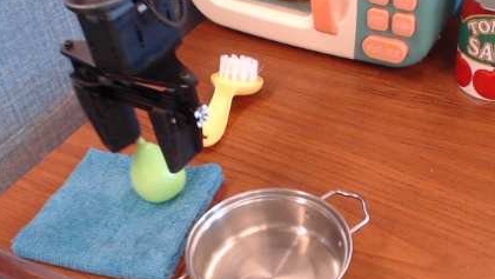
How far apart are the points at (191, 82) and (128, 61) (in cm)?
3.9
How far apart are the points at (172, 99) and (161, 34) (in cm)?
4.1
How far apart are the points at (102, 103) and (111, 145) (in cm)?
2.9
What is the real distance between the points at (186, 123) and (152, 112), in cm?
2.0
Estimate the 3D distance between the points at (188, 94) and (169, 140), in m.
0.033
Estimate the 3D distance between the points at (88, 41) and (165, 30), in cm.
4.3
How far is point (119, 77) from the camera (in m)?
0.402
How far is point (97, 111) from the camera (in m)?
0.437
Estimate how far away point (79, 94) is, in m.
0.433
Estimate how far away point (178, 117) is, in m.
0.406
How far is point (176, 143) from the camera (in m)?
0.414
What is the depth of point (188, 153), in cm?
43.7
